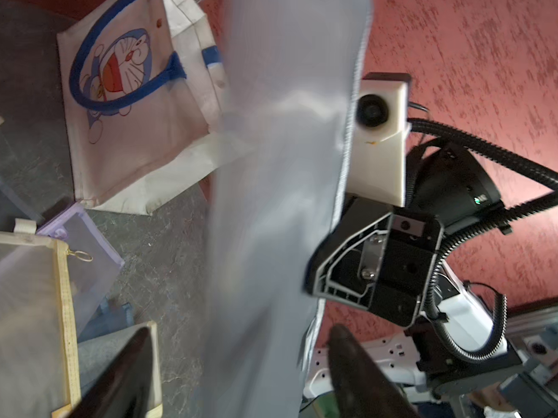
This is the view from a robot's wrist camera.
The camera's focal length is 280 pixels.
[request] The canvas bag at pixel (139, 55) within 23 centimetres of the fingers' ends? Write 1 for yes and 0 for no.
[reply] 0
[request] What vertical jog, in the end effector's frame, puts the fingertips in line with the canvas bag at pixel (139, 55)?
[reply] 5.2 centimetres up
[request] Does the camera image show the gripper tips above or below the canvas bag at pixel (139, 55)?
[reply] below
